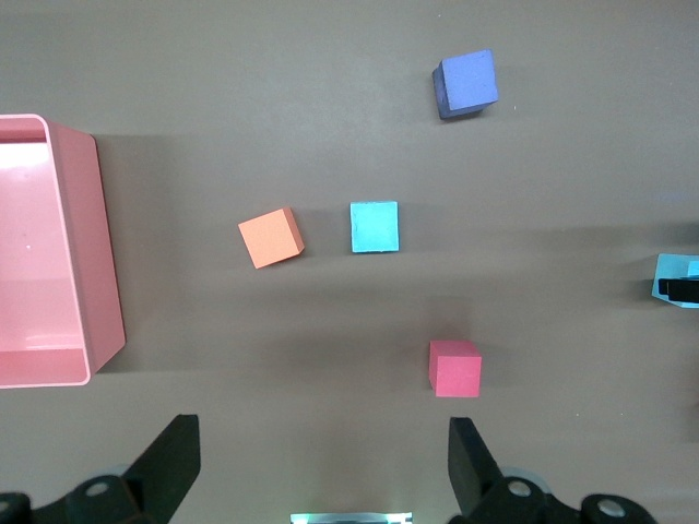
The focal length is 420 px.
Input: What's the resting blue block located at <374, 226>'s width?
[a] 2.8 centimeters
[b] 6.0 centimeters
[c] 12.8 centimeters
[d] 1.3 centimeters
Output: b
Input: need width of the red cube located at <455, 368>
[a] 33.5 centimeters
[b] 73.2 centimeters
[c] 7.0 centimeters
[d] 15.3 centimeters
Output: c
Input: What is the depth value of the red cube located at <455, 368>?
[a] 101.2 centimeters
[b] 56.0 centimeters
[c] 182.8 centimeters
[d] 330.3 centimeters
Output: b
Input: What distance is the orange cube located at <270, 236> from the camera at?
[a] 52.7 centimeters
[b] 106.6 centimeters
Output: a
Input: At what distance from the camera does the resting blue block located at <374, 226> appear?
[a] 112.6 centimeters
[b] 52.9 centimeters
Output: b
